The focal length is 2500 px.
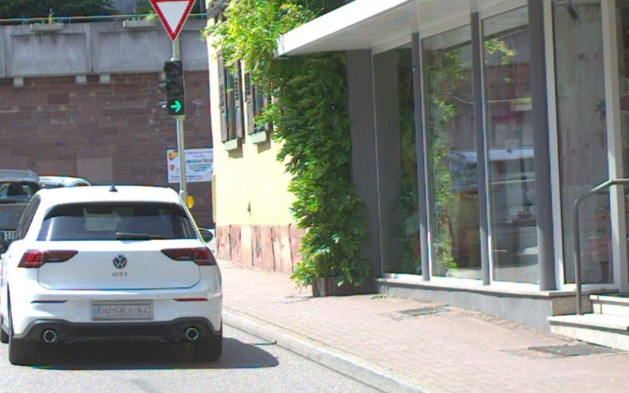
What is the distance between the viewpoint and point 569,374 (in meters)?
17.0

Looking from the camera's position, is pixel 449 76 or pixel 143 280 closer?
pixel 143 280

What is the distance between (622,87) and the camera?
67.9ft

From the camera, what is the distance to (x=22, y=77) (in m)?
63.5

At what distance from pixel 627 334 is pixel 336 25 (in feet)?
22.1

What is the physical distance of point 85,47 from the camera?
6345cm

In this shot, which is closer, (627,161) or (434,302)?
(627,161)

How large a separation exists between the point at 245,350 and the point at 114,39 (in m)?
44.0

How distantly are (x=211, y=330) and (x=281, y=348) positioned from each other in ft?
7.27

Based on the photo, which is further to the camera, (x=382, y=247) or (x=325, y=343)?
(x=382, y=247)

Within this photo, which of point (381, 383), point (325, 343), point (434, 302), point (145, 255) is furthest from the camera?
point (434, 302)

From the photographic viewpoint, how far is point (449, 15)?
22.0 meters

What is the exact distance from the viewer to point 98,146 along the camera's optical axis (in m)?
64.1

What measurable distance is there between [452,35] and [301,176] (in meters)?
8.90

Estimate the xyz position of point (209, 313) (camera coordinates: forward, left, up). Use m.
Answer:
(19.64, 0.83, -0.91)

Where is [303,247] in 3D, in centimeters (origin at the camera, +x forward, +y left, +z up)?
(3291, 15, -67)

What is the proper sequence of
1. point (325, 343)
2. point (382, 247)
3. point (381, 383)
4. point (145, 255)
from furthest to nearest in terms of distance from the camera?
point (382, 247), point (325, 343), point (145, 255), point (381, 383)

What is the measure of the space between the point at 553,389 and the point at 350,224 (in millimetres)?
10571

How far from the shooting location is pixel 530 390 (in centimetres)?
1618

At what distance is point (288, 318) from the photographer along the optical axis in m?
24.1

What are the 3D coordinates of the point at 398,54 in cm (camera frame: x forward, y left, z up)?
(2657, -88, 150)

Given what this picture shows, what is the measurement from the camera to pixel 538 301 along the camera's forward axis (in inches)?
831

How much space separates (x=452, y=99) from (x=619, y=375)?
7906 mm
